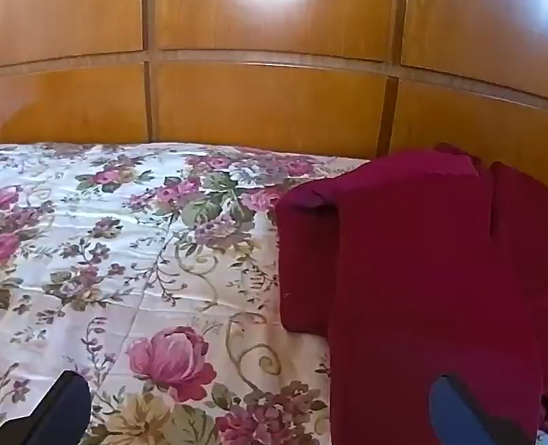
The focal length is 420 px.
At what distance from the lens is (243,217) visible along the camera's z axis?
459 millimetres

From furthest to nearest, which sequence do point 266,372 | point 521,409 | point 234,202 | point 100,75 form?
1. point 100,75
2. point 234,202
3. point 266,372
4. point 521,409

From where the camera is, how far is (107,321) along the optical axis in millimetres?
300

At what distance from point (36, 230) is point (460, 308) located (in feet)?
1.375

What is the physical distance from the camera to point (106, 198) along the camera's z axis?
48.1cm

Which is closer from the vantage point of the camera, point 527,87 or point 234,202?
point 234,202

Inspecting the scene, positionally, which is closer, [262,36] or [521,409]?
[521,409]

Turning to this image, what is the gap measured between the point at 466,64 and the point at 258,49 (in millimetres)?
336

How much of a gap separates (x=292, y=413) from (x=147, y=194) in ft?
1.117

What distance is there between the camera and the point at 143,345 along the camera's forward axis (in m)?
0.281

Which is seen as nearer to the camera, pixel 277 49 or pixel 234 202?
pixel 234 202

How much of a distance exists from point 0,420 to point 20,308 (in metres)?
0.116

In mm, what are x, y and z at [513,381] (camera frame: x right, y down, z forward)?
(135, 85, 195)

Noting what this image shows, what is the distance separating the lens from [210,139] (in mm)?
722

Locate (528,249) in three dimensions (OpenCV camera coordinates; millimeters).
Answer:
(251, 21, 359)

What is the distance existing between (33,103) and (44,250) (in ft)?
1.617

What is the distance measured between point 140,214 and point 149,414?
266mm

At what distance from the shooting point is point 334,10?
1.947ft

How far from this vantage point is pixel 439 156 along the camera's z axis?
49.2cm

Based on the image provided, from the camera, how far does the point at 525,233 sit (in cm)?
38.1

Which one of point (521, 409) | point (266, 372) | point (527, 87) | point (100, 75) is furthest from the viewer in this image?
point (100, 75)

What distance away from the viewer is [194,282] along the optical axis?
0.357 m

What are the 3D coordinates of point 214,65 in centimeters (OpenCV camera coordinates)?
(-9.6, -26.2, 66.0)
